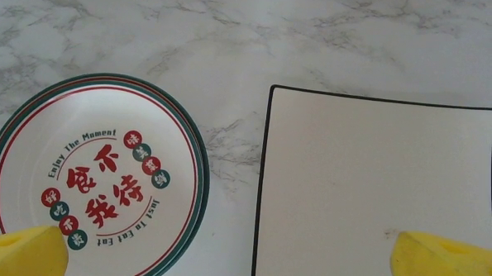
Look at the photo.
Suppose someone pokes the round plate @ [95, 189] so it slides left in the picture; does it go away from the centre or toward the centre of the frame? Return JSON. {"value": "away from the centre"}
From which side should air be blown at the round plate @ [95, 189] to move it away from the photo's middle, right or left? Return JSON. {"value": "right"}
